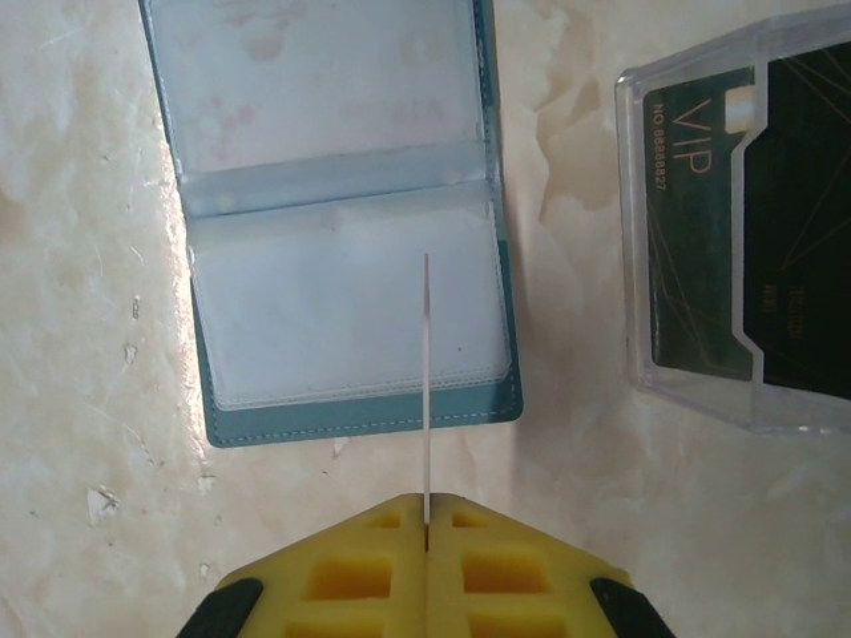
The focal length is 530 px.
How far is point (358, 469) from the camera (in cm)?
19.4
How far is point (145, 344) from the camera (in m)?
0.18
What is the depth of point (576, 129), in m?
0.17
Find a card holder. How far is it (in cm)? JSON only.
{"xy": [333, 126], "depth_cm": 15.9}
